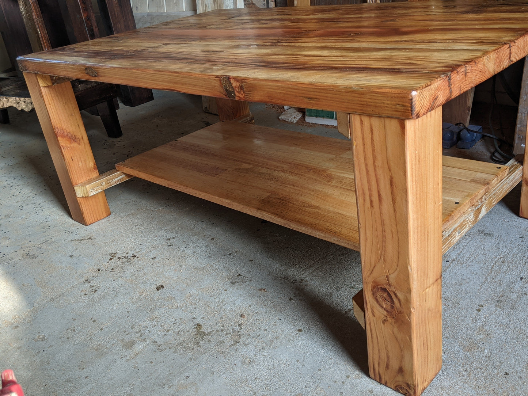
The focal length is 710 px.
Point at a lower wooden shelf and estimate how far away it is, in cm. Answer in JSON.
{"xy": [302, 178], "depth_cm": 153.9}
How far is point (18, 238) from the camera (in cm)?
179.8
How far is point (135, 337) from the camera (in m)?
1.407
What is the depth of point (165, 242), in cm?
168.7
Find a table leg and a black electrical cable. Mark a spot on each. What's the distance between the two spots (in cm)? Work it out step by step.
Table leg: pixel (67, 144), depth ≈ 174.9 cm
Black electrical cable: pixel (492, 129), depth ≈ 193.2 cm
Gap across the image ≈ 111.5 cm
Depth gap = 193.2 - 174.9 = 18.3 cm
Straight-line distance = √(gap across the image² + depth gap²) = √(111.5² + 18.3²) = 113.0 cm
